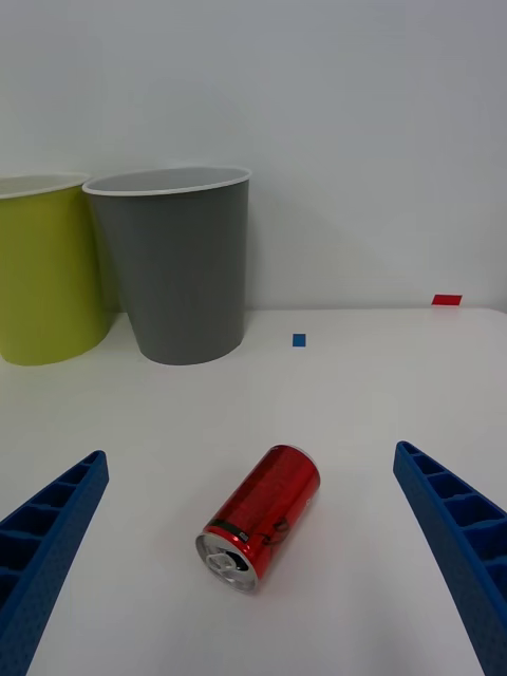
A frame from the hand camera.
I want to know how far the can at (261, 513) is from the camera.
About 0.294 meters
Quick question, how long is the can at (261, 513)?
About 0.113 meters
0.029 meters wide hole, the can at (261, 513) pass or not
No
